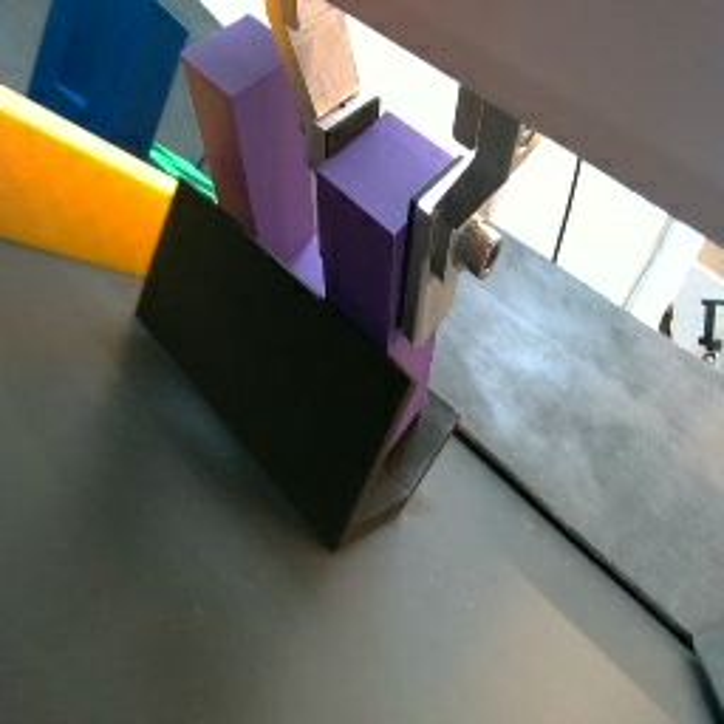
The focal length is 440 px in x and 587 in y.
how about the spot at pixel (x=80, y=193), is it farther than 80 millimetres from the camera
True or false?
True.

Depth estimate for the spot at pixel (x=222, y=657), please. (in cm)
From the lens, the spot at pixel (x=222, y=657) is about 8.9 centimetres away.

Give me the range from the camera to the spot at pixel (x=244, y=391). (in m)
Along the camera's viewing axis, the spot at pixel (x=244, y=391) is 0.159 metres out.

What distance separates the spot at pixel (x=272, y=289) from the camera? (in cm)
From the viewpoint of this photo, the spot at pixel (x=272, y=289) is 15.5 centimetres away.

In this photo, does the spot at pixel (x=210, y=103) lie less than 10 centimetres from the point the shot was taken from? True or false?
False.

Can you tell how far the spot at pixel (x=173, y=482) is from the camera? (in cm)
The range from the camera to the spot at pixel (x=173, y=482) is 12.2 centimetres.

